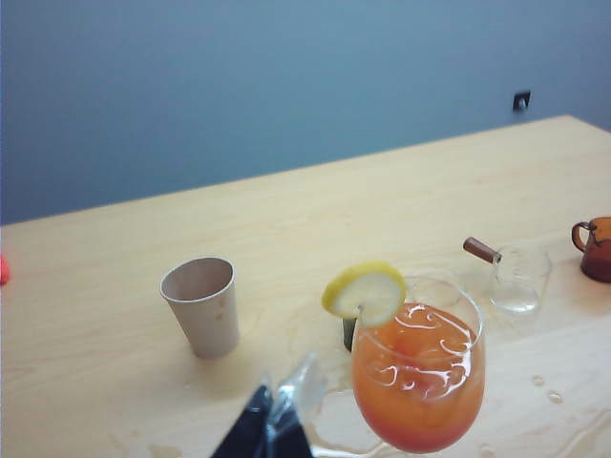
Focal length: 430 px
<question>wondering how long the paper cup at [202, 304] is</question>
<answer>10.9 centimeters end to end.</answer>
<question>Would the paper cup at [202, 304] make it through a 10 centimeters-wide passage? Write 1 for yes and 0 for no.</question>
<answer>1</answer>
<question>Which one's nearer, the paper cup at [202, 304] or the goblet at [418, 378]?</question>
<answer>The goblet, I think.</answer>
